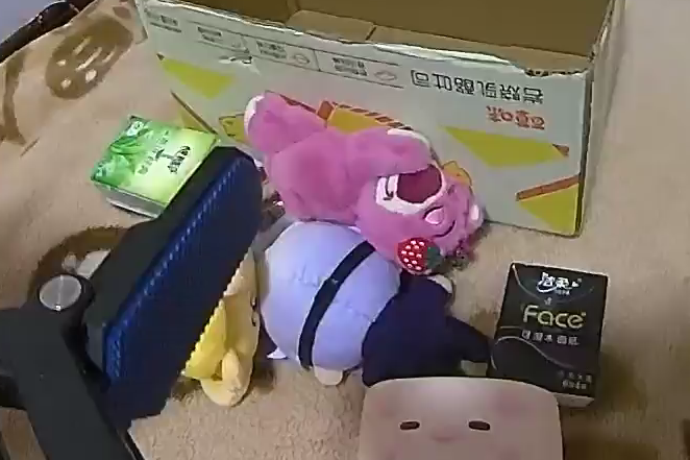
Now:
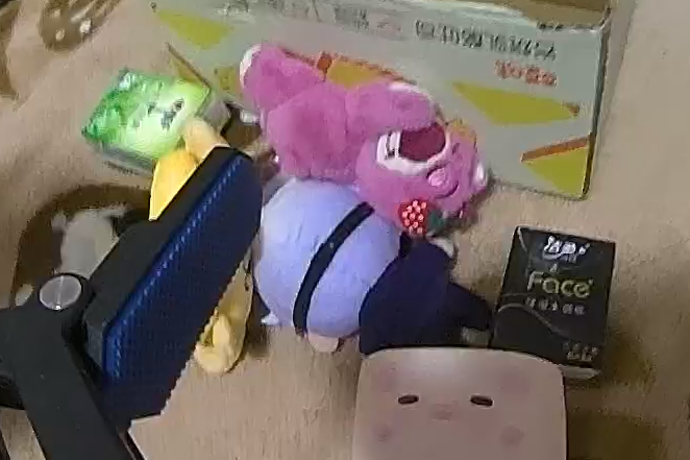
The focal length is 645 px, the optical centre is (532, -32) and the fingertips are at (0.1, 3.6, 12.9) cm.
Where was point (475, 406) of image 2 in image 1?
[474, 430]
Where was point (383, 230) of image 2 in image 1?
[383, 267]
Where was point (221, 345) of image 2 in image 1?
[229, 379]
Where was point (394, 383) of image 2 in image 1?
[396, 410]
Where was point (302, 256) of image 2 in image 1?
[307, 292]
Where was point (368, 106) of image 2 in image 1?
[367, 151]
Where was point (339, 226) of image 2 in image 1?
[341, 264]
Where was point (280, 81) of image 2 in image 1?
[283, 128]
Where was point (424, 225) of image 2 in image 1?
[423, 263]
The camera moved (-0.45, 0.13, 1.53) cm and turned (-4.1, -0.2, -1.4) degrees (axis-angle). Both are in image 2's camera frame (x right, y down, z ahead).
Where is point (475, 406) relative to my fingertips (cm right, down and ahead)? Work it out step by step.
Match in image 1: (474, 430)
Lens distortion: too large to triangulate
Depth ≈ 18.5 cm
Right of the camera ≈ -2.0 cm
Down from the camera ≈ 15.2 cm
Offset = (right, down, depth) - fingertips = (-2.0, 15.2, 18.5) - (0.1, 3.6, 12.9) = (-2.1, 11.6, 5.6) cm
Would the fingertips close on that exact spot? no
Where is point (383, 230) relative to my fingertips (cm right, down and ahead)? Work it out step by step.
Match in image 1: (383, 267)
Lens distortion: too large to triangulate
Depth ≈ 25.1 cm
Right of the camera ≈ -6.3 cm
Down from the camera ≈ 11.0 cm
Offset = (right, down, depth) - fingertips = (-6.3, 11.0, 25.1) - (0.1, 3.6, 12.9) = (-6.4, 7.4, 12.2) cm
Would the fingertips close on that exact spot? no
